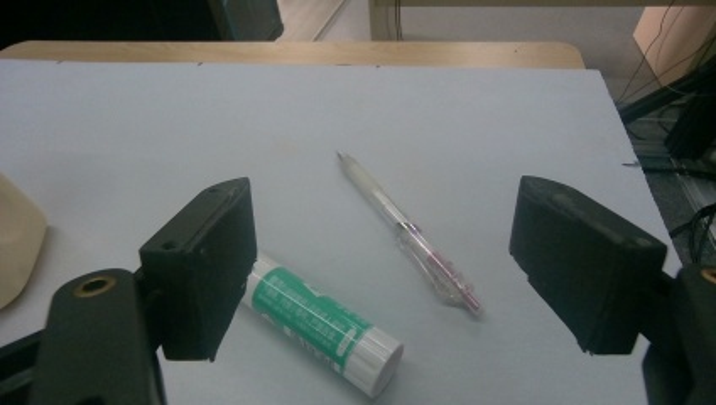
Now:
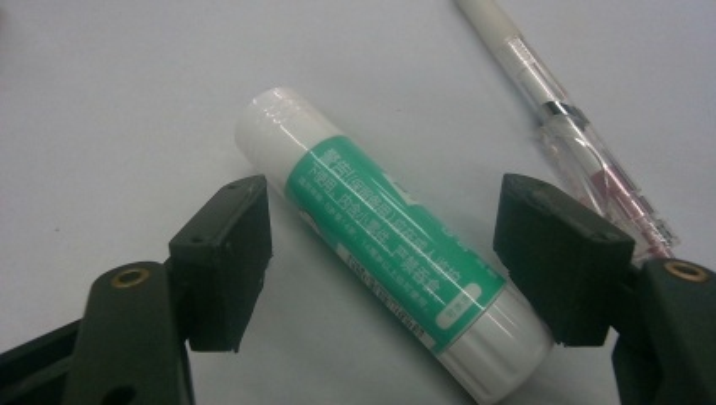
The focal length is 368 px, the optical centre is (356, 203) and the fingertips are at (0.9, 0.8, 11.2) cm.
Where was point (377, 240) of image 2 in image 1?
[302, 318]
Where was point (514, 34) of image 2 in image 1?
[376, 187]
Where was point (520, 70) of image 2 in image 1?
[382, 207]
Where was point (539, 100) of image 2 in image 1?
[394, 222]
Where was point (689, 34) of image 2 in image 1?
[478, 167]
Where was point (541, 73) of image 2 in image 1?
[392, 207]
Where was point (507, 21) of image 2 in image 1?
[372, 180]
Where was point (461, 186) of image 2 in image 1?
[357, 281]
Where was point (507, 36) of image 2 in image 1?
[373, 189]
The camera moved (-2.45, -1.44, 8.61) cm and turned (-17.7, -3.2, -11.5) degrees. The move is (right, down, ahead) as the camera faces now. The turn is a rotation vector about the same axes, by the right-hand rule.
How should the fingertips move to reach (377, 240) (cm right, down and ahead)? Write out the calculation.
Match in image 1: (302, 318)
Lens distortion: small
Corrected for the turn = (302, 318) rotated by (17.7, 3.2, 11.5) degrees = (315, 191)
Disparity in x = 315 - 377 = -62 px
Pixels from centre = 315 - 356 = -41 px
Depth = (focal length * move right - pixels from centre * move ahead) / disparity = (368 * (-2.45) - (-41) * 8.61) / (-62) = (-901.6 - (-353.01)) / (-62) = -548.59 / (-62) = 8.8 cm
Right of the camera = (x - centre x) * depth / focal length = (377 - 356) * 8.8 / 368 = 0.5 cm
Down from the camera = (y - centre y) * depth / focal length = (240 - 203) * 8.8 / 368 = 0.9 cm
Offset = (right, down, depth) - fingertips = (0.5, 0.9, 8.8) - (0.9, 0.8, 11.2) = (-0.4, 0.1, -2.4) cm
Between the fingers? yes
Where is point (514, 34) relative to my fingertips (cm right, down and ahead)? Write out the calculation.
Match in image 1: (376, 187)
Lens distortion: small
Corrected for the turn = (376, 187) rotated by (17.7, 3.2, 11.5) degrees = (414, 75)
Disparity in x = 414 - 514 = -100 px
Pixels from centre = 414 - 356 = 58 px
Depth = (focal length * move right - pixels from centre * move ahead) / disparity = (368 * (-2.45) - 58 * 8.61) / (-100) = (-901.6 - 499.38) / (-100) = -1400.98 / (-100) = 14.0 cm
Right of the camera = (x - centre x) * depth / focal length = (514 - 356) * 14.0 / 368 = 6.0 cm
Down from the camera = (y - centre y) * depth / focal length = (34 - 203) * 14.0 / 368 = -6.4 cm
Offset = (right, down, depth) - fingertips = (6.0, -6.4, 14.0) - (0.9, 0.8, 11.2) = (5.1, -7.2, 2.8) cm
Between the fingers? no
